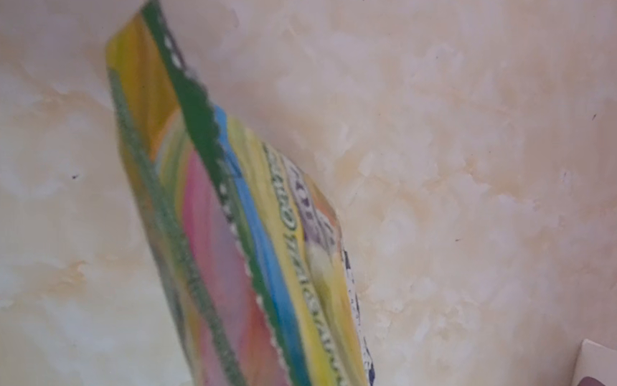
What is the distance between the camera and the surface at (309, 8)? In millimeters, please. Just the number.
228
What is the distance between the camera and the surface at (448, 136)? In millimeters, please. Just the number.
262
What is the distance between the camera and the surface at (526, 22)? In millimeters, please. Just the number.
286
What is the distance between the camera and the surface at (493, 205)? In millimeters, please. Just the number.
278
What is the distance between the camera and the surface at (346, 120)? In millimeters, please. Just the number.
236
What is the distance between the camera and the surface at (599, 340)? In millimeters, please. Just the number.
328
